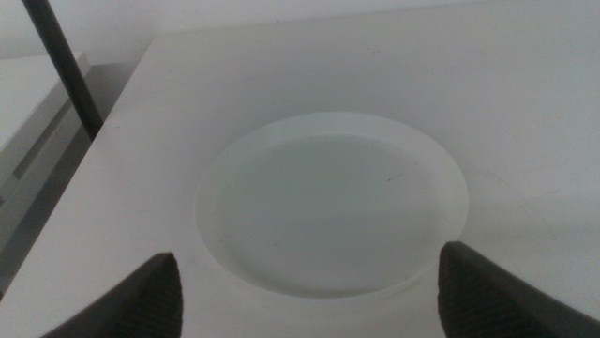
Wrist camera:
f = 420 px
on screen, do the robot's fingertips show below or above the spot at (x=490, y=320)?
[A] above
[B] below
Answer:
[A] above
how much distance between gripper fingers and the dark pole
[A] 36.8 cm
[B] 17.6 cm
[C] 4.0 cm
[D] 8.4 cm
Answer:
[A] 36.8 cm
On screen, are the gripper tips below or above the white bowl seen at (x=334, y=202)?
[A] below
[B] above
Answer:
[A] below
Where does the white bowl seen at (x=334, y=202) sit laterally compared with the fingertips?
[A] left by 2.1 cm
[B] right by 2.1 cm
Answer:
[B] right by 2.1 cm
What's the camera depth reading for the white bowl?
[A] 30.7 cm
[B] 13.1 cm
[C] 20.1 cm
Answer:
[A] 30.7 cm
